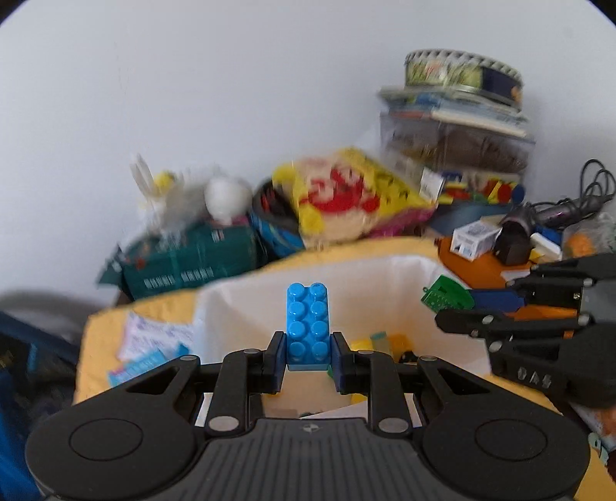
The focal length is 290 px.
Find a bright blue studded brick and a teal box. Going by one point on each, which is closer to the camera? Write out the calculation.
Bright blue studded brick: at (308, 324), depth ≈ 14.5 cm
Teal box: at (184, 262), depth ≈ 47.8 cm
Depths: 14.5 < 47.8
Closer to the camera: bright blue studded brick
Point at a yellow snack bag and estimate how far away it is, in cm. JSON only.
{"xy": [346, 200], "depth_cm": 45.5}
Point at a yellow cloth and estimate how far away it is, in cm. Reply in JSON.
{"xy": [107, 328], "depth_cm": 36.1}
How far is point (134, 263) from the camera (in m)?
0.448
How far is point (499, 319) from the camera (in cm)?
13.2
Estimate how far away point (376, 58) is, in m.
0.536
